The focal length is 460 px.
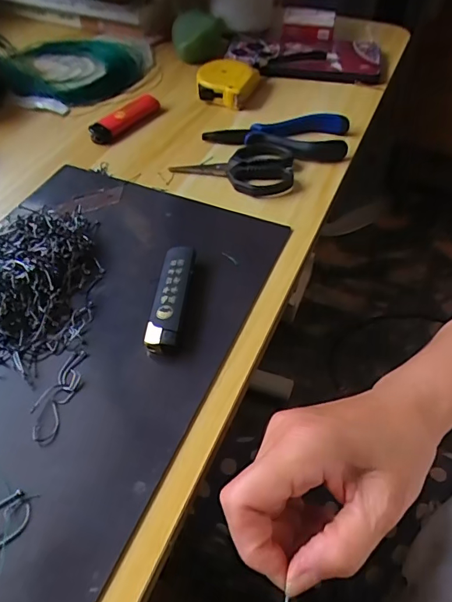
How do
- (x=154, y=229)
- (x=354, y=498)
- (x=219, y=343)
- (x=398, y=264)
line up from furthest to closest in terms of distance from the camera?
(x=398, y=264)
(x=154, y=229)
(x=219, y=343)
(x=354, y=498)

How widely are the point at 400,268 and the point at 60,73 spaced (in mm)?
1214

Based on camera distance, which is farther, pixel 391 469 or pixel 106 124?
pixel 106 124

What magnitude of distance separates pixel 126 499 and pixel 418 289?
136.1 centimetres

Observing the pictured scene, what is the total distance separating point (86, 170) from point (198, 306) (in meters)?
0.178

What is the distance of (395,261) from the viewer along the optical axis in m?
1.459

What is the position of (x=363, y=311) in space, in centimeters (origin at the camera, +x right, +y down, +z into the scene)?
(39.2, 3.1, 131.5)

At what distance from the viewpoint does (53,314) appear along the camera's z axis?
27.8 centimetres

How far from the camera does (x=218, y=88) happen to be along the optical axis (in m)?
0.441

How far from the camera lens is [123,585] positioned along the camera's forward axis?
197 mm

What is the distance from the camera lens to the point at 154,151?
0.403 meters

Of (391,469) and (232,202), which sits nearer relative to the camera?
(391,469)

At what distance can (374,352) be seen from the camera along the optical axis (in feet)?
4.112

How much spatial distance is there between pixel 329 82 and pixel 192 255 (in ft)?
0.950

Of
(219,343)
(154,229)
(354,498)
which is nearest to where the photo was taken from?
(354,498)

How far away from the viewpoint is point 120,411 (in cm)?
24.7

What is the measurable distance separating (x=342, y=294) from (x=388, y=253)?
0.764ft

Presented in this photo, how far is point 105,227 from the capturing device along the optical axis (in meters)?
0.338

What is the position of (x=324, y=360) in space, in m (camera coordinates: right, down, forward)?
(0.266, 0.160, 1.252)

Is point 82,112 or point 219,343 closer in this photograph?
point 219,343

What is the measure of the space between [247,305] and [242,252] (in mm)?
47

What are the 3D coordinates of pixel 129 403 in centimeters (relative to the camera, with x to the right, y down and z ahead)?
(-5.2, 5.6, 25.0)

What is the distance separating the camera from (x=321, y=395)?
120.0 centimetres
